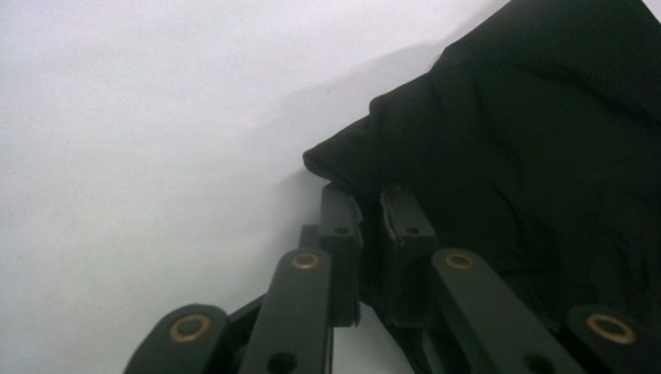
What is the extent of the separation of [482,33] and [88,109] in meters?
0.15

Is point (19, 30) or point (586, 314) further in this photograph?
point (19, 30)

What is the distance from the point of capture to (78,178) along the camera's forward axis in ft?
0.33

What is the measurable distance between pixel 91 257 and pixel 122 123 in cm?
4.1

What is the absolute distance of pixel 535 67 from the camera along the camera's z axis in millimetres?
154

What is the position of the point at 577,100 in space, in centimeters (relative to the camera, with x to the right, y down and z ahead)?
(12.0, -4.2, 16.3)

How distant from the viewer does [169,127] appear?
0.358 ft

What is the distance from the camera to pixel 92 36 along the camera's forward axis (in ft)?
0.34

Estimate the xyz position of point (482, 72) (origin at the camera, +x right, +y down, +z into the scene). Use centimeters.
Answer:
(6.4, -4.8, 14.2)

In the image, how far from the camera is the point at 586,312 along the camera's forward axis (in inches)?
2.38

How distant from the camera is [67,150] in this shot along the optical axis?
100mm

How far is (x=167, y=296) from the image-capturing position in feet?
0.34

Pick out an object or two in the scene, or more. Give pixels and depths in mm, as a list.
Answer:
- cloth (437, 156): 120 mm

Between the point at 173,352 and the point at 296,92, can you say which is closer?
the point at 173,352

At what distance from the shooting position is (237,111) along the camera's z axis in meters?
0.12

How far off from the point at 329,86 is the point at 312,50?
1.5 cm

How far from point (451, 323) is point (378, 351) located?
0.06 metres

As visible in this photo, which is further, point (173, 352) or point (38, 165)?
point (38, 165)
